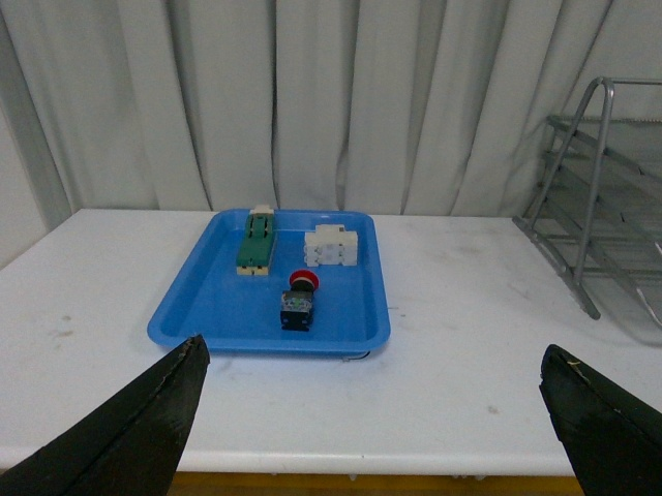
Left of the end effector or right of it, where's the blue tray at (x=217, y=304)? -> Should be left.
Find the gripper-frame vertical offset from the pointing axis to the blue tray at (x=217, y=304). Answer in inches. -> You'd move 9.7 inches down.
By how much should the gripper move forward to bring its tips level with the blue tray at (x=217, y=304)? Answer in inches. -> About 13.5 inches.
